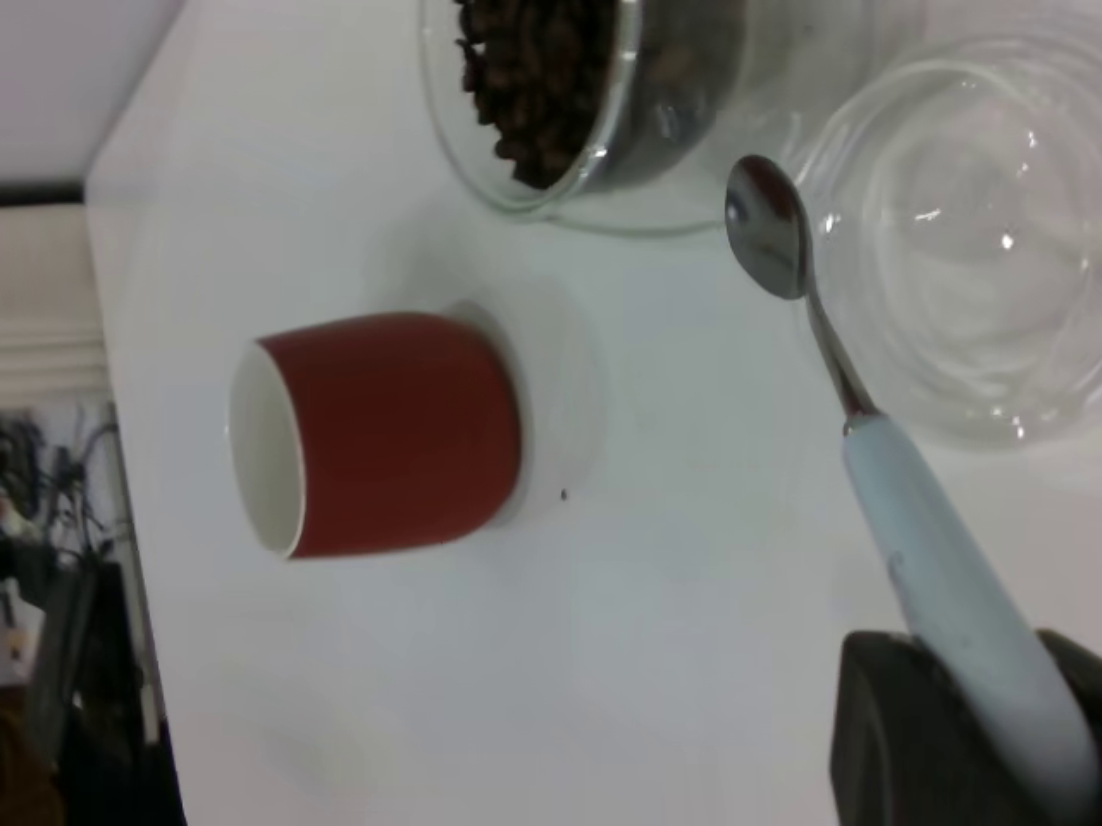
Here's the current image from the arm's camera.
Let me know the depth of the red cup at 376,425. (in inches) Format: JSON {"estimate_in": 14.0}
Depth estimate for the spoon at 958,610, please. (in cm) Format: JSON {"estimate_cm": 11.2}
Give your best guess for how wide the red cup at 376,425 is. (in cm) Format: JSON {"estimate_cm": 11.2}
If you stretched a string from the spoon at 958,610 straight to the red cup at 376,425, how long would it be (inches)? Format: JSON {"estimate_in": 10.4}
